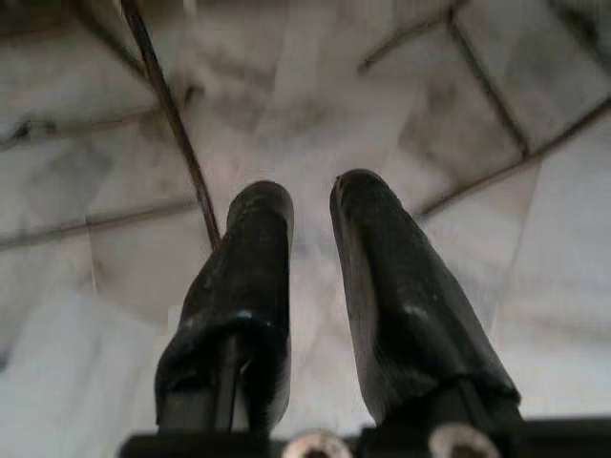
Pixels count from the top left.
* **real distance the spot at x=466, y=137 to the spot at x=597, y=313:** 42.1 centimetres.
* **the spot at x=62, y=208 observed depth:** 85.4 centimetres.
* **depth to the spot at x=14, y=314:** 76.9 centimetres.
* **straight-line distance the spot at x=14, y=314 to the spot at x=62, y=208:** 23.6 centimetres.
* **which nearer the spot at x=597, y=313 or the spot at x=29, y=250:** The spot at x=597, y=313.
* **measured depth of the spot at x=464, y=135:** 85.2 centimetres.
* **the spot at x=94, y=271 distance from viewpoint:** 78.6 centimetres.
